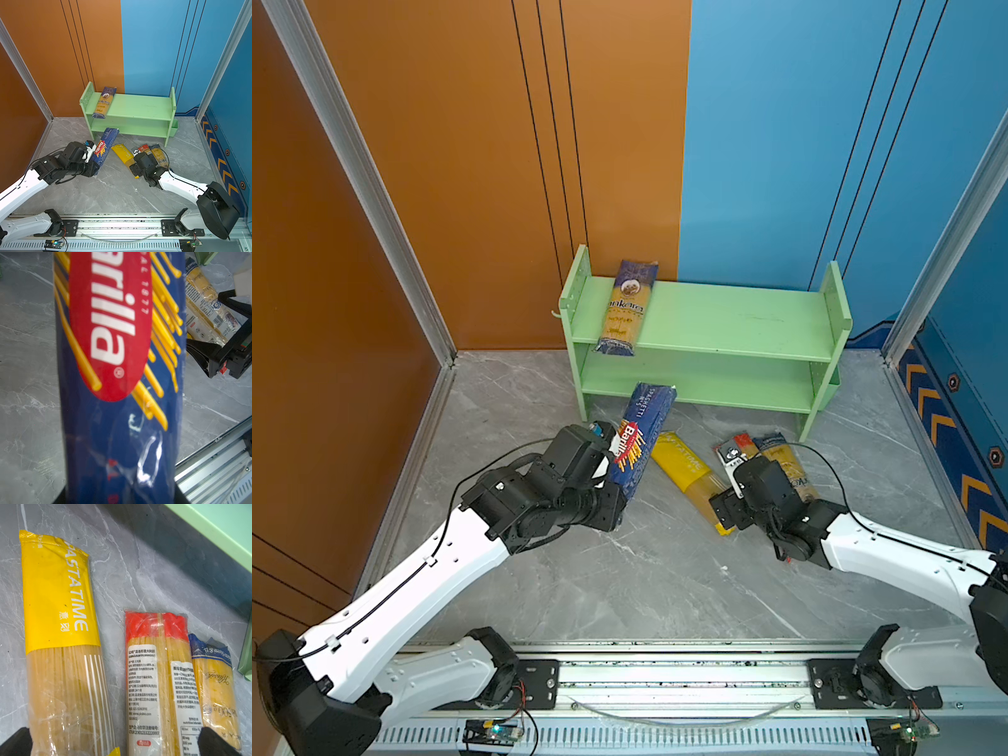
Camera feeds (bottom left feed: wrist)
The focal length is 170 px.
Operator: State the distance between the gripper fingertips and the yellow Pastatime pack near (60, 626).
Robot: 11.7cm.
